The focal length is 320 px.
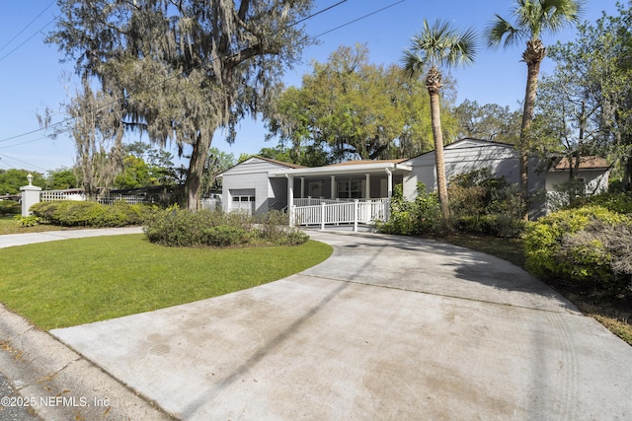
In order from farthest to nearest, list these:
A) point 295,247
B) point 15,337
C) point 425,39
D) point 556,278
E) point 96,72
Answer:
point 96,72, point 425,39, point 295,247, point 556,278, point 15,337

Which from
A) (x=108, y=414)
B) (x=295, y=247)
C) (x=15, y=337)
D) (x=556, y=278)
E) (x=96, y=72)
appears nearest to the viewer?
(x=108, y=414)

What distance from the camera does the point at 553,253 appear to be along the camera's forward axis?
14.8 ft

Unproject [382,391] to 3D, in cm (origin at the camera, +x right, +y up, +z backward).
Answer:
(48, -131, -232)

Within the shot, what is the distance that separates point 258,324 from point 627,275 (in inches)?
173

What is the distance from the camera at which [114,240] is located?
388 inches

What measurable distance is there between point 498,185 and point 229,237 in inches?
426

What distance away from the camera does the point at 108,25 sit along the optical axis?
52.6 ft

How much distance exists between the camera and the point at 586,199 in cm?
634

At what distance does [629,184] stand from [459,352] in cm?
725

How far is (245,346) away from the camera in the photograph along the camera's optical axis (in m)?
3.01

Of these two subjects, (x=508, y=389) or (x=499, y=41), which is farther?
(x=499, y=41)

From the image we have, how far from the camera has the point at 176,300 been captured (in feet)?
14.1

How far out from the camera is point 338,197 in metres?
19.2

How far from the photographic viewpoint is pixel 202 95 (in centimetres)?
1552

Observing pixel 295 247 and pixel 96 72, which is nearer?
pixel 295 247

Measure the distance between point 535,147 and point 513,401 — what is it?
9918 millimetres

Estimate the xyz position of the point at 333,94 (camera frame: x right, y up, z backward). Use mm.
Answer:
(1316, 8875, -24562)

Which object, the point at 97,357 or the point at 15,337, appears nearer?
the point at 97,357

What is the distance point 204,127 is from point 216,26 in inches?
190

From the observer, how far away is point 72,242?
9.40m

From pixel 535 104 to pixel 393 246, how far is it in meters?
7.08

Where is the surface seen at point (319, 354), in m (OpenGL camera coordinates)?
(0.03, -1.28, -2.86)
